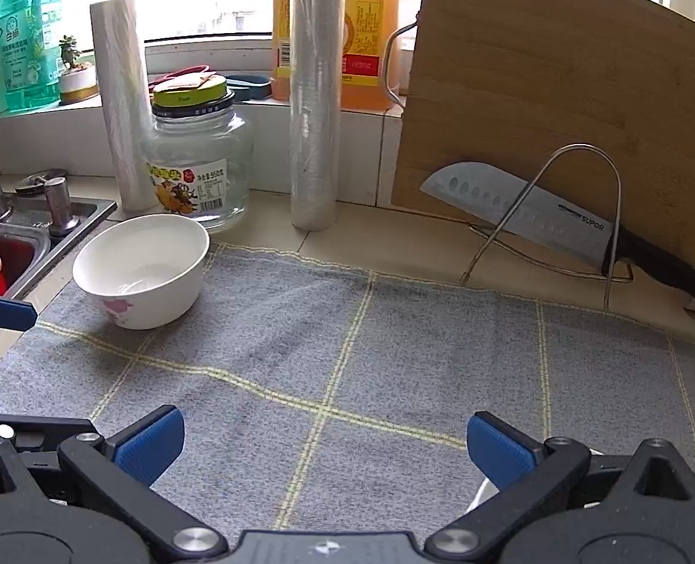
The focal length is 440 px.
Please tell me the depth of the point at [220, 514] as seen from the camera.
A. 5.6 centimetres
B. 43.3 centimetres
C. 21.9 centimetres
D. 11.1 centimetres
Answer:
C.
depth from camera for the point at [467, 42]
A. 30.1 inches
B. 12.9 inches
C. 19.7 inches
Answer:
B.
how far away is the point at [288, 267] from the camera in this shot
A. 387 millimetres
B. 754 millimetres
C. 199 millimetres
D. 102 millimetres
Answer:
A.
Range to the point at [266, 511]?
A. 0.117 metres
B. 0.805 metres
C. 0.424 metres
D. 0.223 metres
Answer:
D.
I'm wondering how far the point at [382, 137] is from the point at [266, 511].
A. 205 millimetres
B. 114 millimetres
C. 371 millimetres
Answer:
C.
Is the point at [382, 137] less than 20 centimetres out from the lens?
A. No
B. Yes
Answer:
A.
